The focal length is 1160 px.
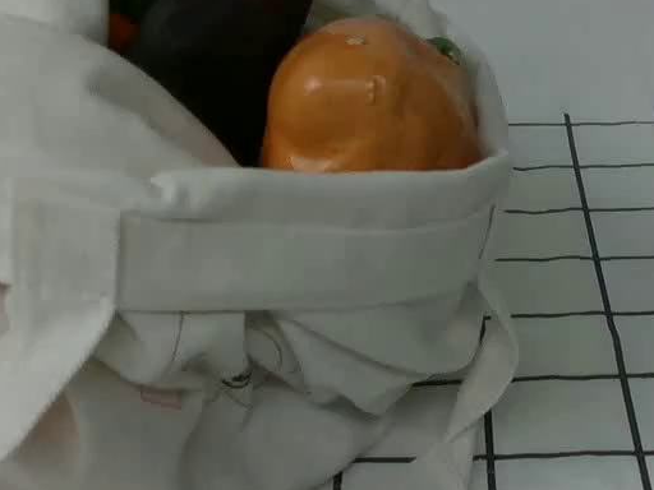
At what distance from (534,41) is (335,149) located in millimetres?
281

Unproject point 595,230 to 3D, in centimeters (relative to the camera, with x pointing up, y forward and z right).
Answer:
(0.6, 46.1, 10.8)

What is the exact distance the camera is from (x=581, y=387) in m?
0.38

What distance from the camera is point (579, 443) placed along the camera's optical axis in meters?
0.35

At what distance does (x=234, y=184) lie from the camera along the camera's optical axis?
25.3 cm

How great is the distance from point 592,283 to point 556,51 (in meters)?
0.16

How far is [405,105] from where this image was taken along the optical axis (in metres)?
0.29

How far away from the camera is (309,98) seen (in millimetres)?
288

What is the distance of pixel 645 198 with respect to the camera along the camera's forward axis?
48.1 centimetres

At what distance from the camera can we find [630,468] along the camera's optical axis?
1.132 ft

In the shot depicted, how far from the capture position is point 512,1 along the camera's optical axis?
0.53m

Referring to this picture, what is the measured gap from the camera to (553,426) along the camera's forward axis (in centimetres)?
36.3

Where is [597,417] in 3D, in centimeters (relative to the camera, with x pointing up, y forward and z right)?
(-5.6, 36.5, 8.7)

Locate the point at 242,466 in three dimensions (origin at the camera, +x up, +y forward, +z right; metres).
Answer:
(-0.062, 0.325, -0.024)
